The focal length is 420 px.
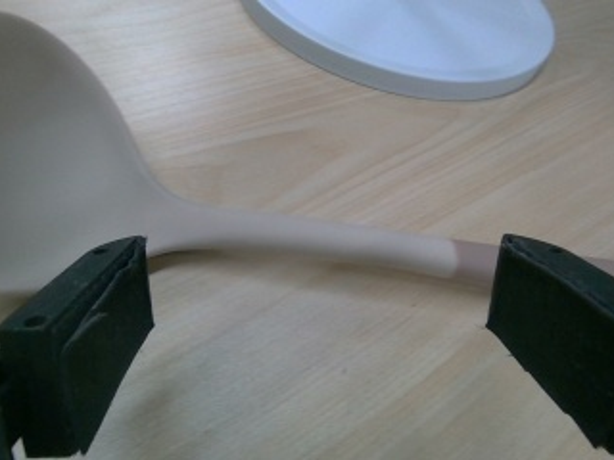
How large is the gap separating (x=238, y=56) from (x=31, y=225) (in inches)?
5.24

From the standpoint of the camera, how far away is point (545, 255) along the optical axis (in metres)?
0.09

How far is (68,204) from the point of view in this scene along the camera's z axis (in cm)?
14.3

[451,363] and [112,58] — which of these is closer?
[451,363]

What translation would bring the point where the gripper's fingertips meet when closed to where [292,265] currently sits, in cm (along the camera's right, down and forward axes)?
(-0.8, 0.5, 3.8)

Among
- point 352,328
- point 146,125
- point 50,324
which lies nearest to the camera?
point 50,324

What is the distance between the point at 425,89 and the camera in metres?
0.22

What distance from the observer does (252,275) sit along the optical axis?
147mm

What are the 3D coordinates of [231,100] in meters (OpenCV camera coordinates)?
(-0.036, -0.061, 0.195)

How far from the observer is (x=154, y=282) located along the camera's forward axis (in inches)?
5.42

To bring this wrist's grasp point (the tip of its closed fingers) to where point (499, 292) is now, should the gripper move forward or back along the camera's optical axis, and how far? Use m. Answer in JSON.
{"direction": "back", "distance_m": 0.018}

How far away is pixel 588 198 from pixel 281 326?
0.542 ft

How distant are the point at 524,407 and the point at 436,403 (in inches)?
1.22

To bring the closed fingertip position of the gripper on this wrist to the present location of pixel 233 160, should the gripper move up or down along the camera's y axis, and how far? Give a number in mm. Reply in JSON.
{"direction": "up", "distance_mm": 37}

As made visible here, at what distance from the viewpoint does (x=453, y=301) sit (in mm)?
158

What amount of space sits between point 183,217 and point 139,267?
2.37 inches

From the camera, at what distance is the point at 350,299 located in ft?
0.49

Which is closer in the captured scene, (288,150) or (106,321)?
(106,321)

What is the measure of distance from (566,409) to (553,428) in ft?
0.26

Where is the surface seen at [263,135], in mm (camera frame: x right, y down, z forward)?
(-20, -43, 186)

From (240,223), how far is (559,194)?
15.5cm

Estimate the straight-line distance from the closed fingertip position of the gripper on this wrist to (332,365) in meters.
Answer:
0.04

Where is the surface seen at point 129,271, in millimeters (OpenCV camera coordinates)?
(-36, 8, 82)

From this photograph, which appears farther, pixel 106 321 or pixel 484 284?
pixel 484 284

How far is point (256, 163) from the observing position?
0.18m

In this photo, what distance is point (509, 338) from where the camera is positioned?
93 mm

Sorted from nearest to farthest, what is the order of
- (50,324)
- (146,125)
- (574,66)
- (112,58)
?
(50,324) < (146,125) < (112,58) < (574,66)
